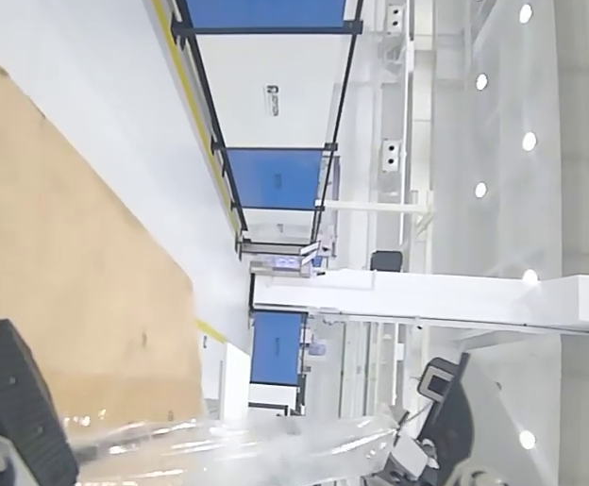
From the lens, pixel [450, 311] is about 21 ft away.
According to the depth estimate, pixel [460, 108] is 28 ft from the camera.
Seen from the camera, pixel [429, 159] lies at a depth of 27 ft.
